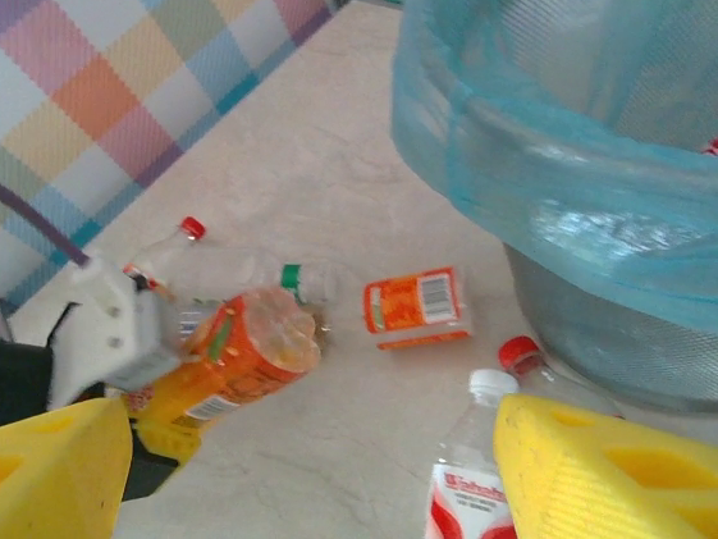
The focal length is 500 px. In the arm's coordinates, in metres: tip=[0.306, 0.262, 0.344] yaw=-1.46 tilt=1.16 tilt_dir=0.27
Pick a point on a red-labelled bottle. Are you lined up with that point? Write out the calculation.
Red-labelled bottle: at (472, 488)
Going straight down, the gripper lands: below the image
Gap right in the image ≈ 0.007 m
Gap up in the image ≈ 0.037 m
Image right, in the arm's axes = (cos(yaw), sin(yaw)) = (cos(-1.46), sin(-1.46)) = (0.111, -0.994)
Image up, in the arm's axes = (-sin(yaw), cos(yaw)) = (0.994, 0.111)
Move = gap right · image right + gap up · image up = 0.007 · (0.111, -0.994) + 0.037 · (0.994, 0.111) = (0.038, -0.003) m
Target = tip + move = (0.306, 0.262) + (0.038, -0.003) = (0.344, 0.259) m
Distance to move = √(0.038² + (-0.003)²) = 0.038 m
Lined up (within 0.02 m)? 0.038 ≥ 0.02, so no
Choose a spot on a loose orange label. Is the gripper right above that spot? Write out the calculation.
Loose orange label: at (415, 306)
Going straight down, the gripper lands: below the image
Gap right in the image ≈ -0.010 m
Gap up in the image ≈ 0.171 m
Image right, in the arm's axes = (cos(yaw), sin(yaw)) = (cos(-1.46), sin(-1.46)) = (0.111, -0.994)
Image up, in the arm's axes = (-sin(yaw), cos(yaw)) = (0.994, 0.111)
Move = gap right · image right + gap up · image up = -0.010 · (0.111, -0.994) + 0.171 · (0.994, 0.111) = (0.169, 0.029) m
Target = tip + move = (0.306, 0.262) + (0.169, 0.029) = (0.475, 0.291) m
Distance to move = √(0.169² + 0.029²) = 0.171 m
Lined up (within 0.02 m)? 0.171 ≥ 0.02, so no
